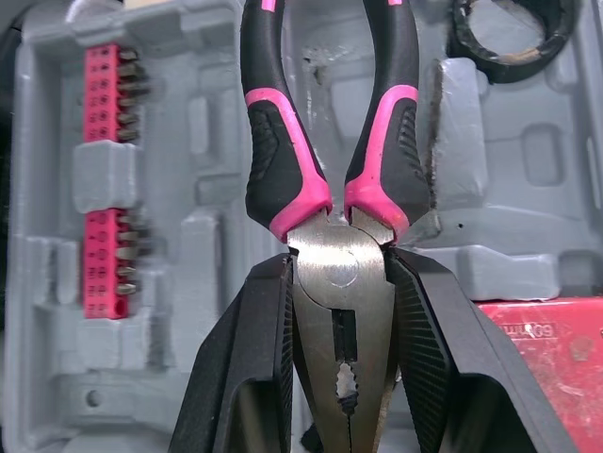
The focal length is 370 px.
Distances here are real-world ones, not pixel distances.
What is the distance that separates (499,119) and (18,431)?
0.792 ft

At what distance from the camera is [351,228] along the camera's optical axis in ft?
0.29

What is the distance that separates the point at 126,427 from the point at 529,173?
195 millimetres

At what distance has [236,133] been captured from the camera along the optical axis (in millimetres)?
164

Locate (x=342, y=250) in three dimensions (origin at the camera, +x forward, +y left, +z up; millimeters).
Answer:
(88, -9, -6)

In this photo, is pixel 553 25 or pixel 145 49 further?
pixel 145 49

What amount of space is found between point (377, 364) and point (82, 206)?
0.14m

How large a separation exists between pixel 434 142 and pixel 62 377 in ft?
0.63

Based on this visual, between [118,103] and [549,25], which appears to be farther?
[118,103]

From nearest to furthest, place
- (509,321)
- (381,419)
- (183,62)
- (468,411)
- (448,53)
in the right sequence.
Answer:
(468,411) < (381,419) < (509,321) < (448,53) < (183,62)

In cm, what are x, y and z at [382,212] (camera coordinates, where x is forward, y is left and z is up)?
(8.8, -1.9, 0.3)

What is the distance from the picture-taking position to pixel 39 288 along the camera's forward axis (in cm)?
16.6

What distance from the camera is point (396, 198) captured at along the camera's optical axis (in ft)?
0.29

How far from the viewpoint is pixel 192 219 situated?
0.16 m

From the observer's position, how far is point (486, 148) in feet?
0.48

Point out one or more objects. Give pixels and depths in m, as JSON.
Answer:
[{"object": "pliers", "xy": [277, 161], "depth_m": 0.092}]

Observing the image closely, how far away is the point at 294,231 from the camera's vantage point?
90mm

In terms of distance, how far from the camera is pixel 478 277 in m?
0.14
